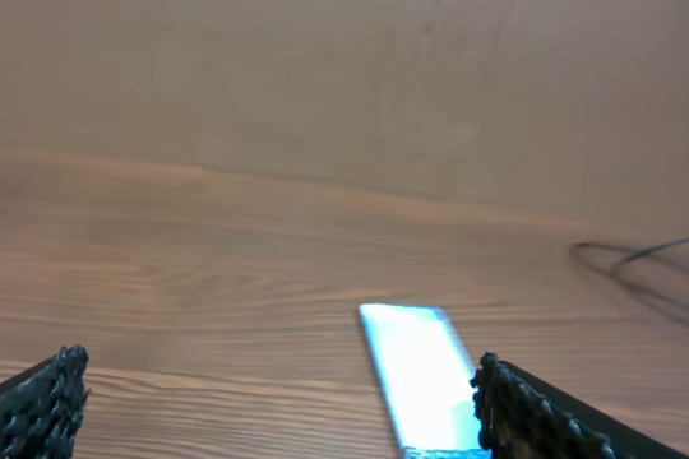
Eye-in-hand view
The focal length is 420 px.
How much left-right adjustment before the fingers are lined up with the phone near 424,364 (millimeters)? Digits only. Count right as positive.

+110

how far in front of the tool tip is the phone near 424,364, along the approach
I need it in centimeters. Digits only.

17.6

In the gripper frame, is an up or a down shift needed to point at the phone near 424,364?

down

